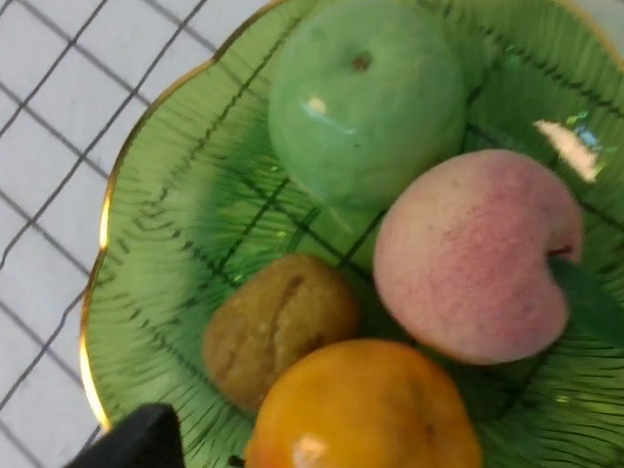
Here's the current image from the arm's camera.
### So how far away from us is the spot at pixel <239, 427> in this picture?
32.5cm.

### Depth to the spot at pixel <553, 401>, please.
29.1cm.

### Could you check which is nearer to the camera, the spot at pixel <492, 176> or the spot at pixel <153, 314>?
The spot at pixel <492, 176>.

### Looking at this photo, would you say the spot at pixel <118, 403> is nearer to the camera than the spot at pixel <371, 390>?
No.

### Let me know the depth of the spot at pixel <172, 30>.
41.9cm.

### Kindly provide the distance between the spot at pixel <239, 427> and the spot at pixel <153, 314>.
6.2cm.

